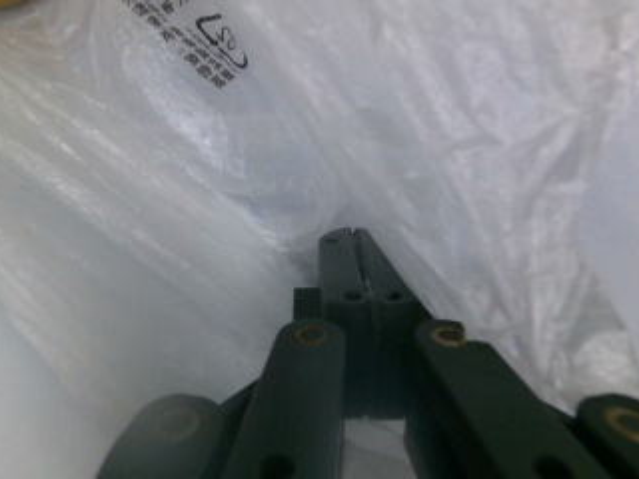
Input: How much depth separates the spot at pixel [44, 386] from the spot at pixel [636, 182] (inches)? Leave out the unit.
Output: 1.4
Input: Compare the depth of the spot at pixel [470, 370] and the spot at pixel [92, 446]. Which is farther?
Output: spot at pixel [92, 446]
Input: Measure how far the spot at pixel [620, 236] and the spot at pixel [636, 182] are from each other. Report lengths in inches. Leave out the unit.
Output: 0.8
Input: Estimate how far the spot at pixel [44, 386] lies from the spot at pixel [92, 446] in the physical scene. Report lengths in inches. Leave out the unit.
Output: 0.8
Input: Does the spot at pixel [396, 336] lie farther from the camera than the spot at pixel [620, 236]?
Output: Nope
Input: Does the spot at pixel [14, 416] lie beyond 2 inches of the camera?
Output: Yep
